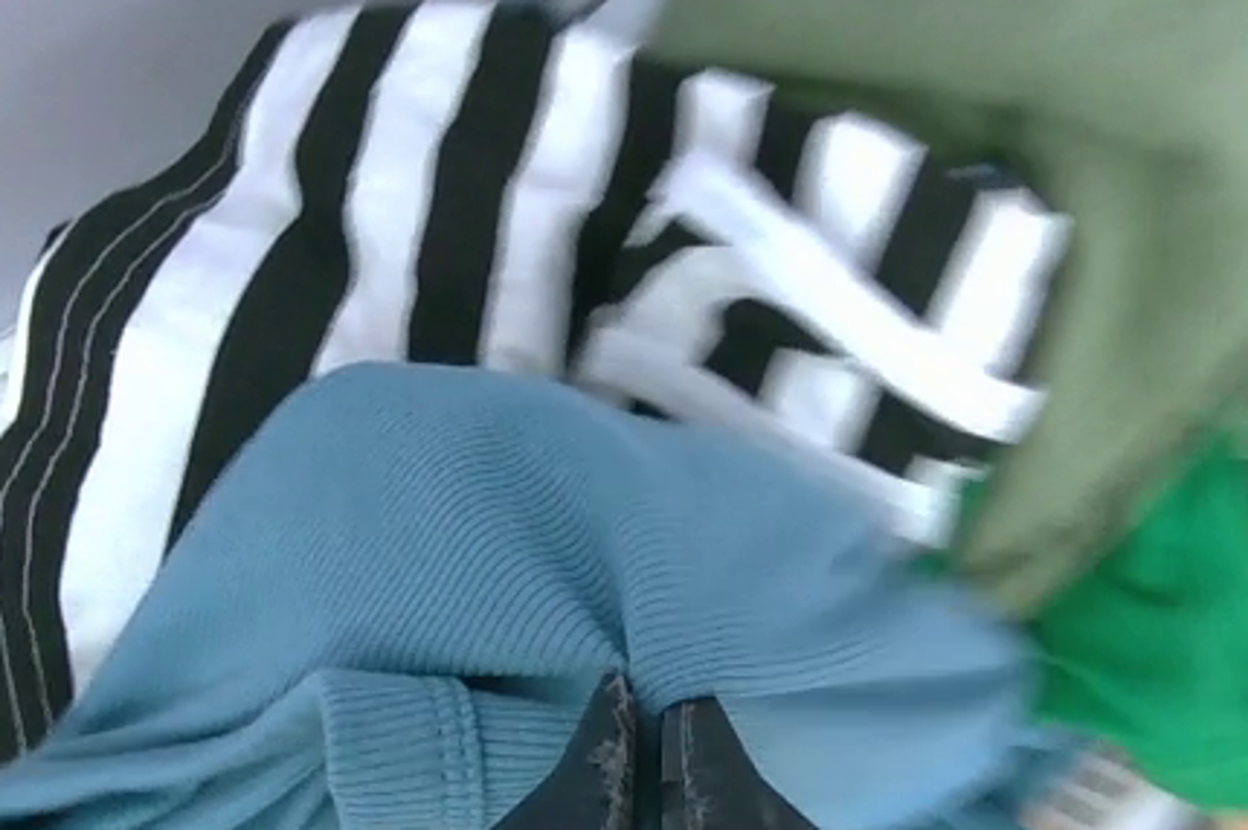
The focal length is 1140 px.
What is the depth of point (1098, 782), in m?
0.328
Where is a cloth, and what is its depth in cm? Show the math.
Position in the image: (439, 181)
Opposite edges: (5, 423), (1020, 187)
Apparent size = sqrt((1020 - 5)^2 + (423 - 187)^2) = 1042 px
True size ≈ 22.1 cm
Distance = focal length * true size / apparent size = 1140 * 22.1 / 1042 = 24.2 cm
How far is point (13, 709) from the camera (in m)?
0.252
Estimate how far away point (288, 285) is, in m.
0.254
